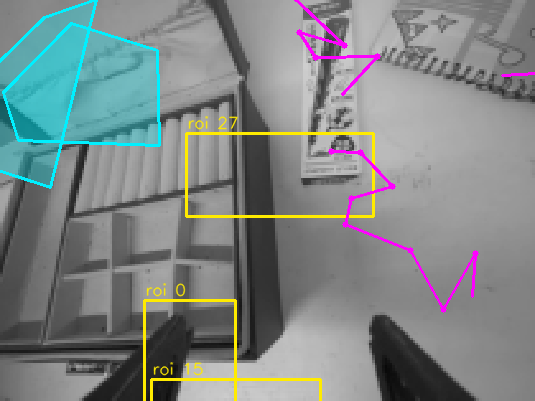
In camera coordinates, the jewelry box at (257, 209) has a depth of 157 mm.
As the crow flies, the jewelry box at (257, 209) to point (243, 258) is 37 mm.
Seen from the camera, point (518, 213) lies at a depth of 146 mm.
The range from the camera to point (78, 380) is 211 mm.
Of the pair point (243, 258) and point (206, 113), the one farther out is point (206, 113).
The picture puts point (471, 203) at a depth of 156 mm.
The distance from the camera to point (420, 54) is 188 mm.
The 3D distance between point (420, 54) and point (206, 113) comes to 187 mm.
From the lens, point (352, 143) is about 180 mm away.
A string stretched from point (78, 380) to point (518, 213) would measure 376 mm.
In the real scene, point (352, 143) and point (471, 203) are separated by 91 mm, point to point.
